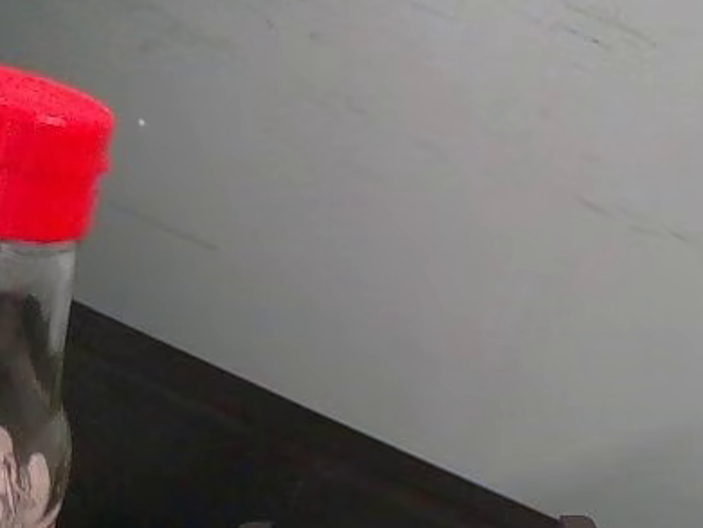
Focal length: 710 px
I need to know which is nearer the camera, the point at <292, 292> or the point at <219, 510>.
The point at <219, 510>.
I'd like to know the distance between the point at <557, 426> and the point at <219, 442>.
452 mm.
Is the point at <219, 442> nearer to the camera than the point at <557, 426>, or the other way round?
The point at <219, 442>.
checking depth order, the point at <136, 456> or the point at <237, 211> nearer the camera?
The point at <136, 456>.
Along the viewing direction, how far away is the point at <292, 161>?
679 mm.
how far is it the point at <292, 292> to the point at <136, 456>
411 mm.
